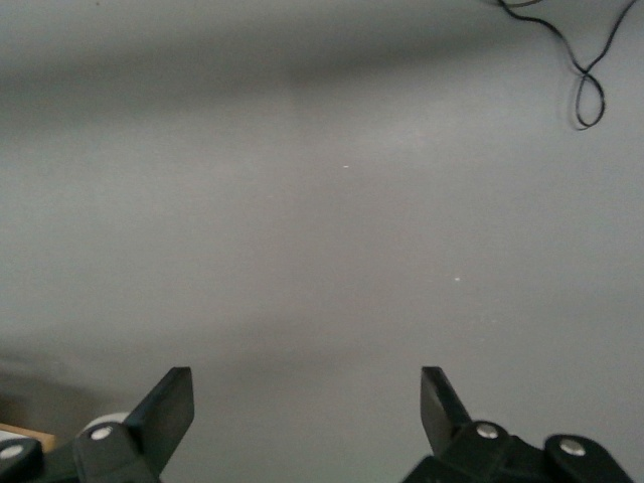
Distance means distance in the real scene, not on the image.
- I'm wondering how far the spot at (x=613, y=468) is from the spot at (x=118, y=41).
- 26.8 in
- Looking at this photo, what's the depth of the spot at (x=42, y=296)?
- 24.0 in
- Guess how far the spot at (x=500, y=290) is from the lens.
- 22.6 in
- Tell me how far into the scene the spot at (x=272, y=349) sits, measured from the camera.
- 23.8 in
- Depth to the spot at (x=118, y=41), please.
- 21.8 in
